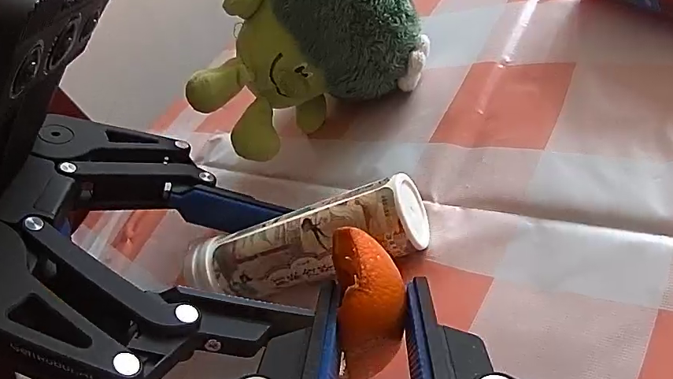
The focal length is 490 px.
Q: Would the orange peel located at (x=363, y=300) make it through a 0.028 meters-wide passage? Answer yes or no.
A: yes
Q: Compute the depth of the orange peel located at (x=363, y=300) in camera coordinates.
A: Somewhere near 105 millimeters.
